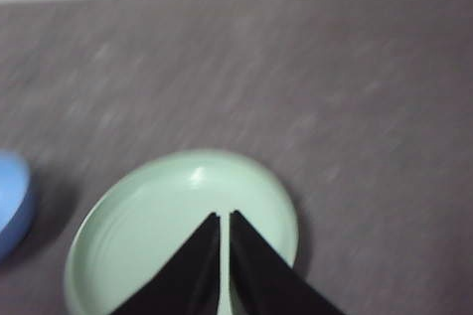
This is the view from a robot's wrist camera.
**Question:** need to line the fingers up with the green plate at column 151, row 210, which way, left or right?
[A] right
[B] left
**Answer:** [B] left

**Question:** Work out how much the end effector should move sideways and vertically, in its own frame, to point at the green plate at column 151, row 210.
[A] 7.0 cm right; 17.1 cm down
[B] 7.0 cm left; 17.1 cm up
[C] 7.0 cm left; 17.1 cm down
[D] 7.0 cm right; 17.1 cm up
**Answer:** [C] 7.0 cm left; 17.1 cm down

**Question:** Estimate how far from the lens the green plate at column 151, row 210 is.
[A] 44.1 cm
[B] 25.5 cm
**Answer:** [A] 44.1 cm

